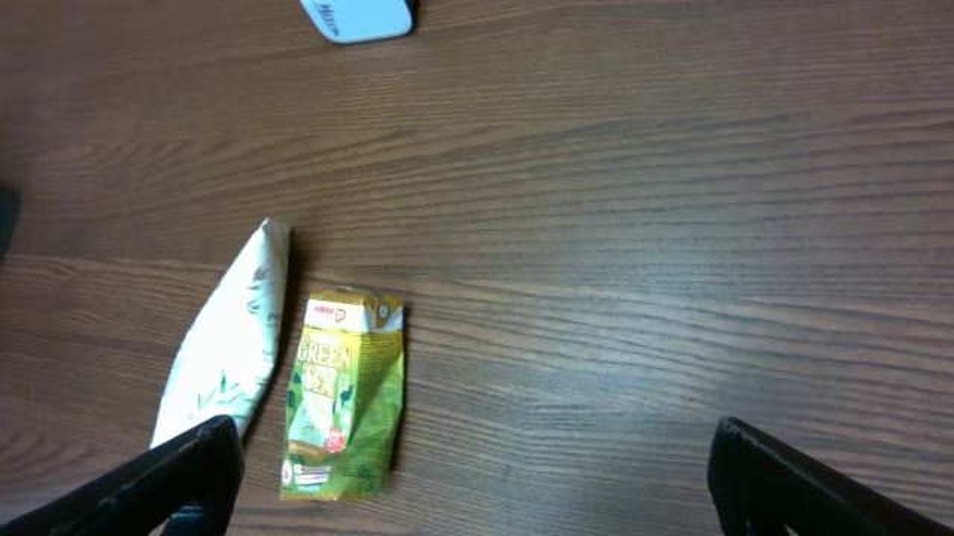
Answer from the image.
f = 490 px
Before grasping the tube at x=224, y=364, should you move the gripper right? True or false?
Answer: false
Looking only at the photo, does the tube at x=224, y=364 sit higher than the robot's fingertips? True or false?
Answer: true
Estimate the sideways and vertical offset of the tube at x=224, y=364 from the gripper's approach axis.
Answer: left 170 mm, down 126 mm
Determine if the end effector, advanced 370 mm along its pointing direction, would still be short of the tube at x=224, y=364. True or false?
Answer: false
